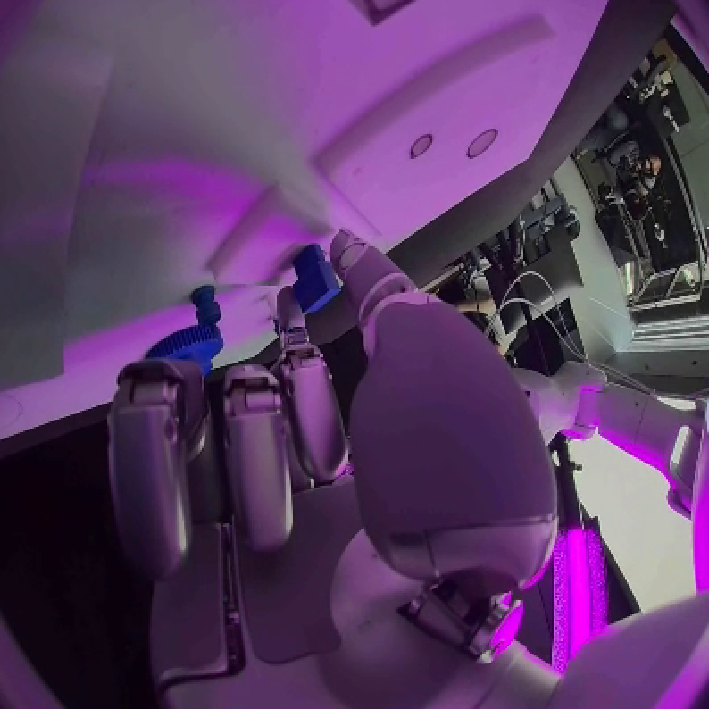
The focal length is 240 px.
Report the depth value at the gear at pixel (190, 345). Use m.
~0.137 m
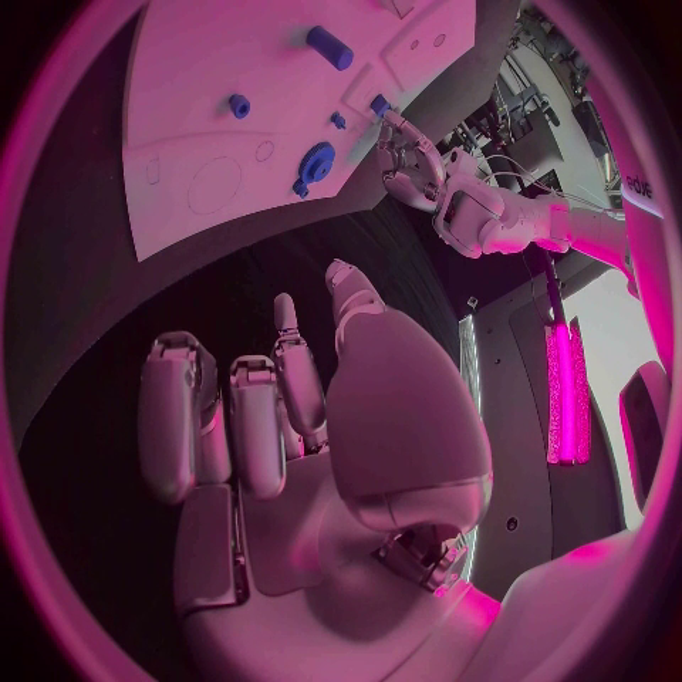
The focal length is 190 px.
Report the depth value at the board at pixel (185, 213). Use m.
~0.144 m
